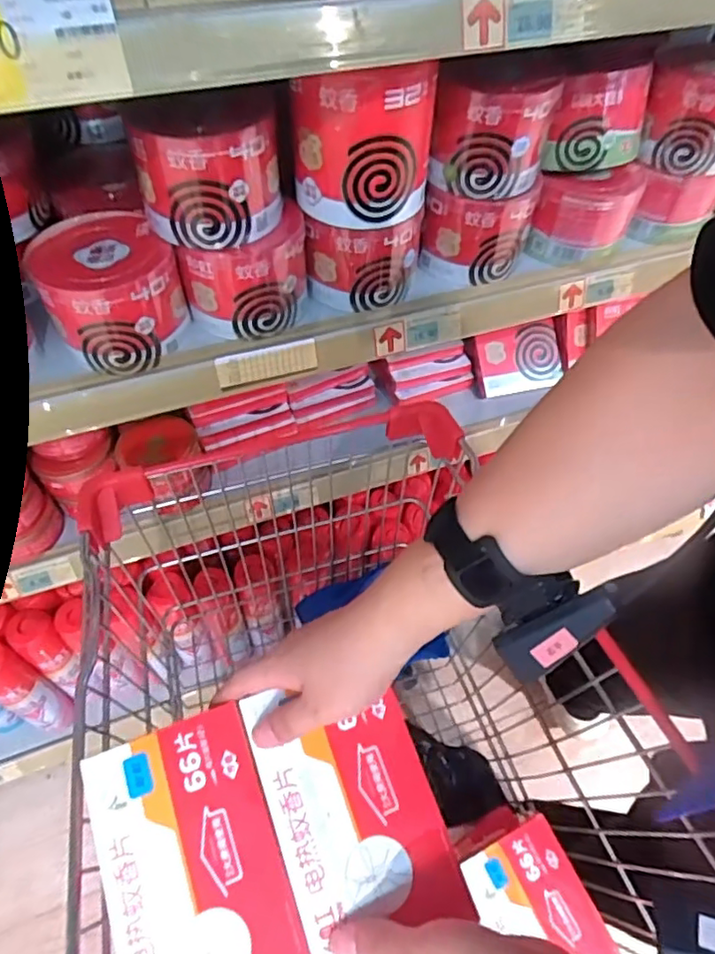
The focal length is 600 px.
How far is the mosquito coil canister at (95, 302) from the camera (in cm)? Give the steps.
Opposite edges: (72, 218), (155, 367)
Physical span ≈ 17.3 cm
Span in the image = √((155 - 72)² + (367 - 218)²) = 171 px
Distance = focal length × physical span / span in the image = 600 × 17.3 / 171 = 60.7 cm
